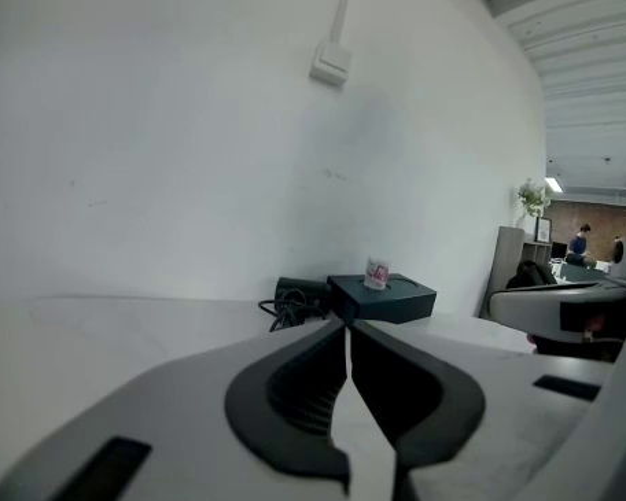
### So how far is pixel (382, 218) from pixel (284, 304)?
Options: 18.4 centimetres | 33.8 centimetres | 62.2 centimetres
33.8 centimetres

### Range to pixel (482, 199)?
Options: 138.6 centimetres | 97.6 centimetres | 68.7 centimetres
68.7 centimetres

### From the camera's point of view, which is nearer: pixel (463, 294) or pixel (166, 121)?
Options: pixel (166, 121) | pixel (463, 294)
pixel (166, 121)

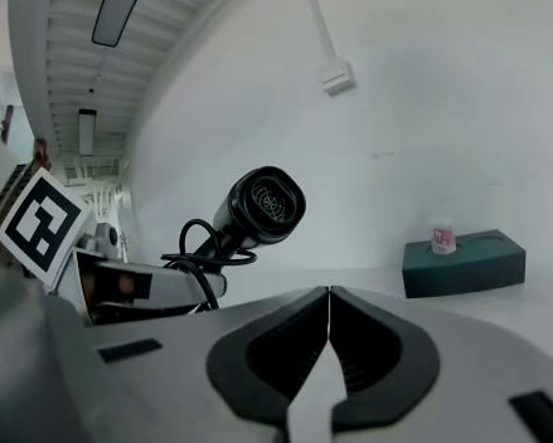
### So how far is pixel (445, 157) from pixel (311, 96)?
Options: 43.0 centimetres | 27.8 centimetres
43.0 centimetres

### Range to pixel (197, 116)?
Options: 67.0 centimetres | 95.3 centimetres
95.3 centimetres

### From the camera's point of view, which is nearer: pixel (445, 157) or pixel (189, 43)?
Options: pixel (189, 43) | pixel (445, 157)
pixel (445, 157)

